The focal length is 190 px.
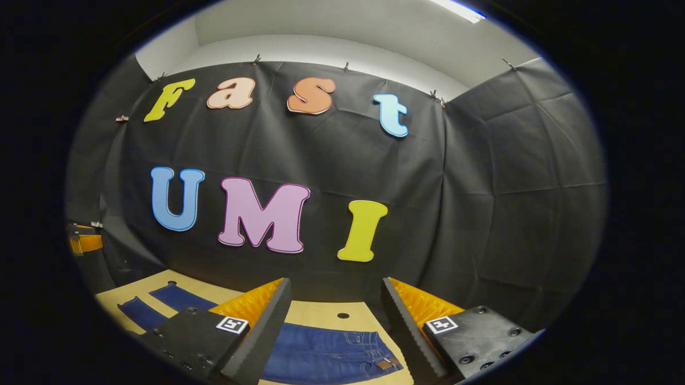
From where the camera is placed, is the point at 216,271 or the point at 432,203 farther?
the point at 432,203

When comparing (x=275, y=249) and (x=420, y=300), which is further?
(x=275, y=249)

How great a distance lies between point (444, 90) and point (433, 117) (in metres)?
0.570

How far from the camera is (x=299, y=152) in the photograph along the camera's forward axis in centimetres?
69.5

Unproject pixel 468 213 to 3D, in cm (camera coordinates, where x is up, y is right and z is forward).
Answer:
(-9.9, 55.0, 65.7)

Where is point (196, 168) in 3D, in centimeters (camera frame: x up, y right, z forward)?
(11.7, -58.7, 55.9)

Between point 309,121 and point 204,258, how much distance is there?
81.2cm

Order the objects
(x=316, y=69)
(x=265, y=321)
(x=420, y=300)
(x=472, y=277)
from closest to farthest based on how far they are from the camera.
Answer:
(x=265, y=321)
(x=420, y=300)
(x=472, y=277)
(x=316, y=69)

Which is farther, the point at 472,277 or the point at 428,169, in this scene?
the point at 428,169

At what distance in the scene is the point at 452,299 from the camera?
1.832 ft

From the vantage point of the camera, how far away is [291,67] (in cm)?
71.8

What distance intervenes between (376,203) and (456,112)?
78.7 cm

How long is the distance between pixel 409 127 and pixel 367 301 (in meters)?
1.007

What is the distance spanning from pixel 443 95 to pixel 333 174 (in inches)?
46.36

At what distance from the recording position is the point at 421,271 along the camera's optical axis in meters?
0.771

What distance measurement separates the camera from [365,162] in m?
0.746

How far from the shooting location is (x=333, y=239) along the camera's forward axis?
0.715 m

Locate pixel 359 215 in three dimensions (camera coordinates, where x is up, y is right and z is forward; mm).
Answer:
(-106, 67, 730)

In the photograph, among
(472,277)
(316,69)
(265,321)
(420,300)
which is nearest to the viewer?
(265,321)

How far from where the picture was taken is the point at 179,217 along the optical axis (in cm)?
51.7

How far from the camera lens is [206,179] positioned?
0.576 meters

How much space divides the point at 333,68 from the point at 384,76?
38.7 cm

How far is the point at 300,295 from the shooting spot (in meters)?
0.696
